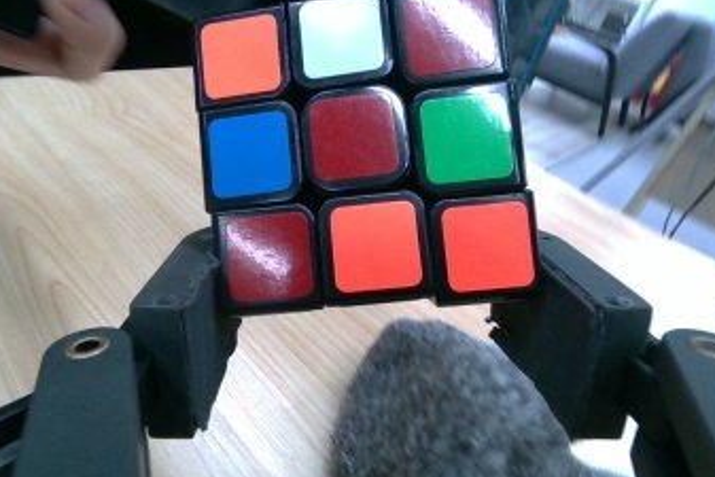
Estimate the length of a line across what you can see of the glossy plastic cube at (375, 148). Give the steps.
Physical size ≈ 5.6 cm
Endpoints: (205, 167), (521, 133)
Apparent size = sqrt((521 - 205)^2 + (167 - 133)^2) = 318 px
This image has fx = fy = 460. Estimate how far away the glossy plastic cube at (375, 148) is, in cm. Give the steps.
Distance from the camera = focal length * physical size / apparent size = 460 * 5.6 / 318 = 8.1 cm
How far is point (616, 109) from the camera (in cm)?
318.8
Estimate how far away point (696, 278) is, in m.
0.390
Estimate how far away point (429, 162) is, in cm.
8.0
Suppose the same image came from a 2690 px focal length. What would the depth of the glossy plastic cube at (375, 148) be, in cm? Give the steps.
Distance from the camera = focal length * physical size / apparent size = 2690 * 5.6 / 318 = 47.4 cm
